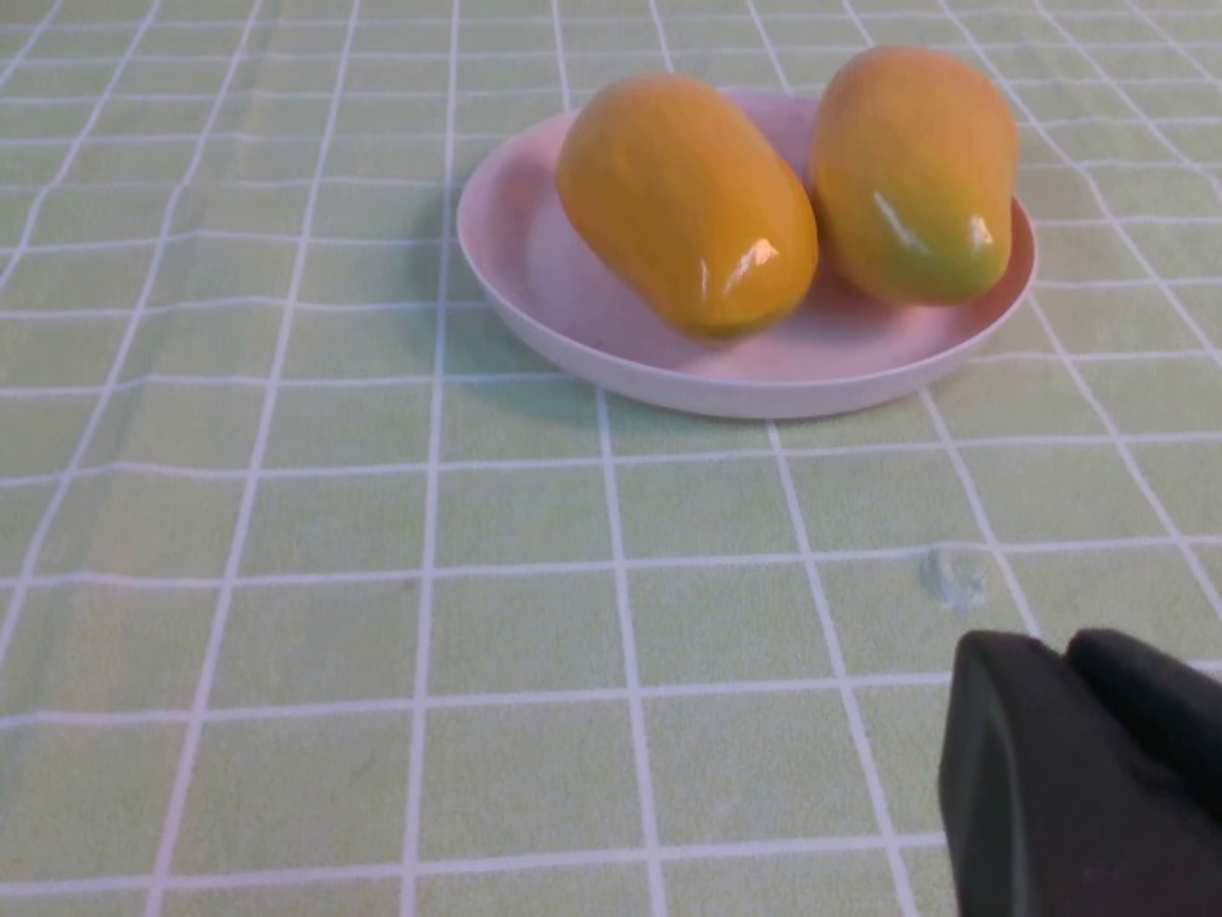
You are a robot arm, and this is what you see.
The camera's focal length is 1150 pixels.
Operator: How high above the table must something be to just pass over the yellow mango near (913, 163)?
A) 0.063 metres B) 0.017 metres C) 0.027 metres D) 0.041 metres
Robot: A
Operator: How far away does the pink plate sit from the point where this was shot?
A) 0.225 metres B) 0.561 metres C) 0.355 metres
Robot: C
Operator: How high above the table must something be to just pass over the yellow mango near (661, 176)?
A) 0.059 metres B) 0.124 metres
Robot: A
